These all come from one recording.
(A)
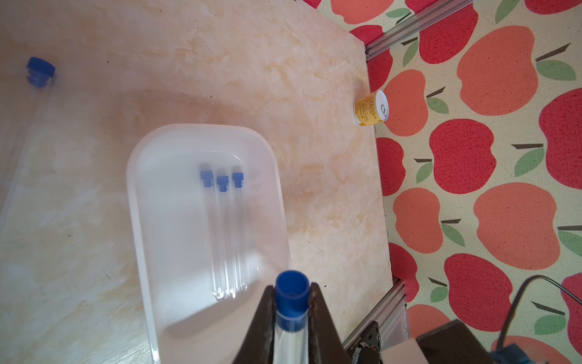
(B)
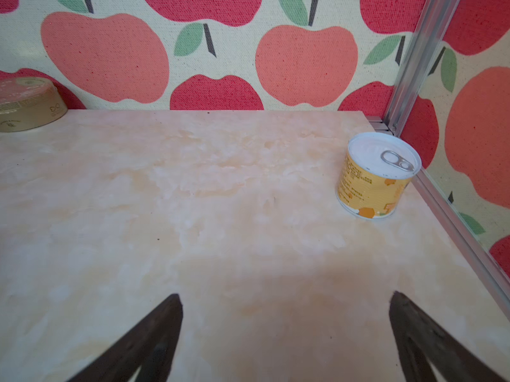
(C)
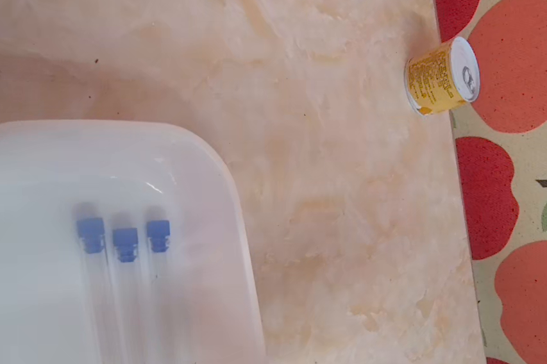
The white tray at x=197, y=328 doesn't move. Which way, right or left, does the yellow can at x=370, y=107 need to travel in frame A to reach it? Left.
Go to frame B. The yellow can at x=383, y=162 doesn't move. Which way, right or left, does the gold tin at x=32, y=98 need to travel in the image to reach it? Right.
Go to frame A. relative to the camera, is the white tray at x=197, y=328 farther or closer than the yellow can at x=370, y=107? Closer.
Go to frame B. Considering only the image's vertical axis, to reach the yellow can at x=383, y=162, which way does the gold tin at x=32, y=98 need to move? Down.
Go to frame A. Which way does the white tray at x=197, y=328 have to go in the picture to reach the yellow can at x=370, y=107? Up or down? Up.
